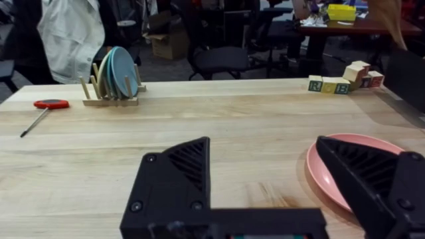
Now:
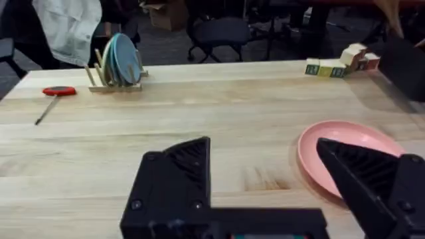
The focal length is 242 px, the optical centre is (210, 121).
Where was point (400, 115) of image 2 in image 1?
[412, 130]
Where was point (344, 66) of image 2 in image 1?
[348, 82]
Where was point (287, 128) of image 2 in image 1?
[292, 142]
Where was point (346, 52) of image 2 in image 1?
[349, 68]
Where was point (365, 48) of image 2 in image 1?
[369, 65]
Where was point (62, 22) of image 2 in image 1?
[65, 45]
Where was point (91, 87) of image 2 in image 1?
[85, 100]
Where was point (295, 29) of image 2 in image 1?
[293, 59]
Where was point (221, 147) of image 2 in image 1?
[221, 161]
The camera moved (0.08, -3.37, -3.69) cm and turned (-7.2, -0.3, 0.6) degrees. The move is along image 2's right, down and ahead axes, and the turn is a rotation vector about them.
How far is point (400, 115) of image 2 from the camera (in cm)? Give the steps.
In image 1: (412, 130)
Lens distortion: small
Corrected for the turn = (412, 130) rotated by (7.2, 0.3, -0.6) degrees = (415, 97)
Parallax in y = 97 - 115 = -18 px
Pixels from centre = 97 - 121 = -24 px
Depth = (focal length * move down - pixels from centre * move ahead) / parallax = (242 * (-3.37) - (-24) * (-3.69)) / (-18) = (-815.54 - 88.56) / (-18) = -904.1 / (-18) = 50.2 cm
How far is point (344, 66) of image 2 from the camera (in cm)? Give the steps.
In image 1: (348, 82)
Lens distortion: small
Corrected for the turn = (348, 82) rotated by (7.2, 0.3, -0.6) degrees = (353, 48)
Parallax in y = 48 - 66 = -18 px
Pixels from centre = 48 - 121 = -73 px
Depth = (focal length * move down - pixels from centre * move ahead) / parallax = (242 * (-3.37) - (-73) * (-3.69)) / (-18) = (-815.54 - 269.37) / (-18) = -1084.91 / (-18) = 60.3 cm
